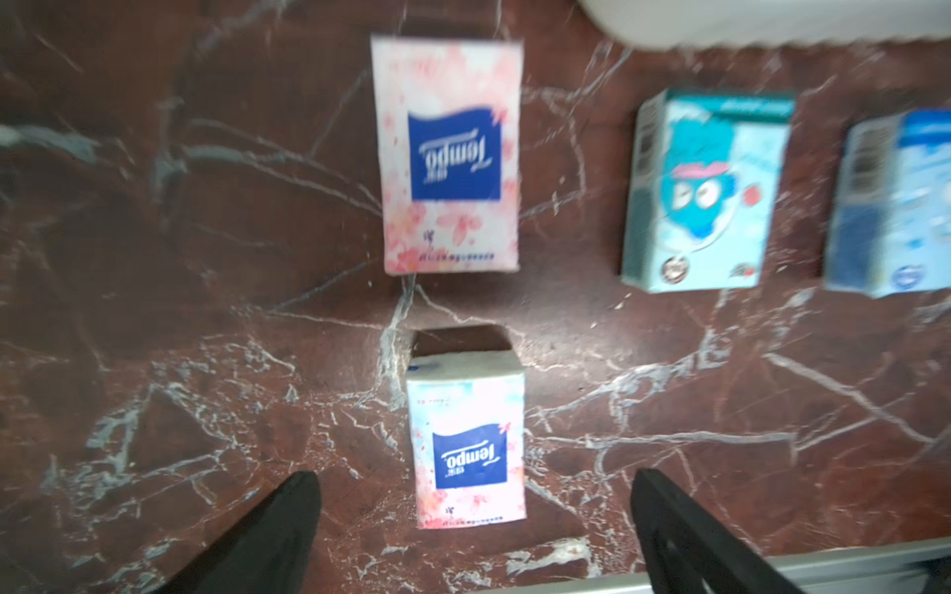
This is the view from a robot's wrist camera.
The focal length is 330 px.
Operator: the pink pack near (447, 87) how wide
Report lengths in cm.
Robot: Around 5.0 cm across.
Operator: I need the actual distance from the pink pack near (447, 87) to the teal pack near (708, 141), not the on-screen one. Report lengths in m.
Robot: I get 0.100 m.
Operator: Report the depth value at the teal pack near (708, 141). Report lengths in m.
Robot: Roughly 0.127 m.
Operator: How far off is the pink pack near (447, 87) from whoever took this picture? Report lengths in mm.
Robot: 113 mm.
